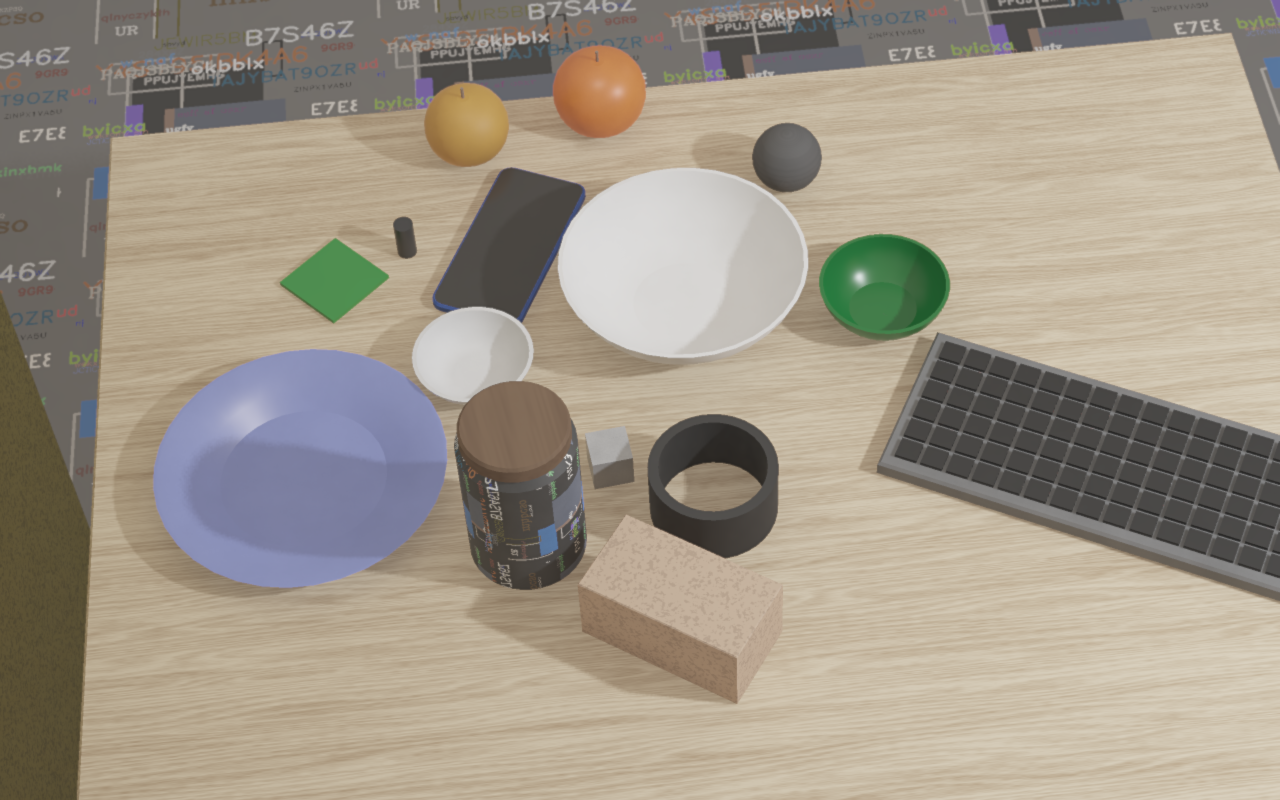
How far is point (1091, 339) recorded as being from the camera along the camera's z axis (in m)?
1.814

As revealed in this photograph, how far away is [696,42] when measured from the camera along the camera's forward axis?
9.590ft

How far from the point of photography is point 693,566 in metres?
1.632

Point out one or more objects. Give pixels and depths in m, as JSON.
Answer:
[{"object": "keyboard", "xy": [1093, 462], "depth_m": 1.728}, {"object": "tile", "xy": [334, 280], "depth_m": 1.870}]

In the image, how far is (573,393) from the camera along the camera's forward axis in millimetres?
1800

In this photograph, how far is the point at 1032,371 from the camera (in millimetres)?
1776

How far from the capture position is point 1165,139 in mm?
1933

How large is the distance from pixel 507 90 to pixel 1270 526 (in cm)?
141.0

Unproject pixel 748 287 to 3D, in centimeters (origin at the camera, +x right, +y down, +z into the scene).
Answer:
(8.2, -8.5, 184.8)

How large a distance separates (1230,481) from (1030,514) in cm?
14.2

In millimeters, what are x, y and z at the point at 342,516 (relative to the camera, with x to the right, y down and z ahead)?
(-211, 82, 1735)

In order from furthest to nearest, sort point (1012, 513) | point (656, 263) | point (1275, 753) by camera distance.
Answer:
point (656, 263), point (1012, 513), point (1275, 753)

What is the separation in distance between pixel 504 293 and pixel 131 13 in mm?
1310

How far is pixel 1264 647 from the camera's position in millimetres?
1648

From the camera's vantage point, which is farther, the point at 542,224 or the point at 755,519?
the point at 542,224

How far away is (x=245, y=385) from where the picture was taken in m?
1.796

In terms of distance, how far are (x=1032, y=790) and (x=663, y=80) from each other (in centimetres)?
146.0

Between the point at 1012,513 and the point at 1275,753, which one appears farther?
the point at 1012,513
